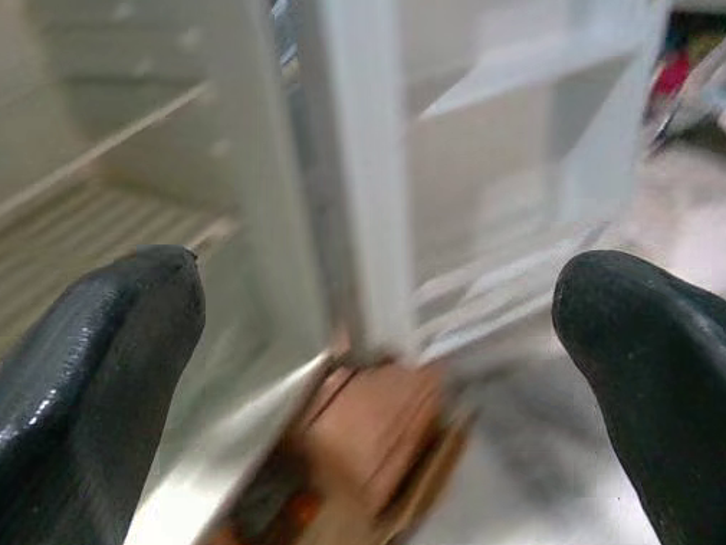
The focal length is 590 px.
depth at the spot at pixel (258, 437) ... 74 centimetres
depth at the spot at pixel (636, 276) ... 9 centimetres
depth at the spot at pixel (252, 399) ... 78 centimetres
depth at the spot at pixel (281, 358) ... 83 centimetres
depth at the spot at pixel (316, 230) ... 69 centimetres
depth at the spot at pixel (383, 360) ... 85 centimetres
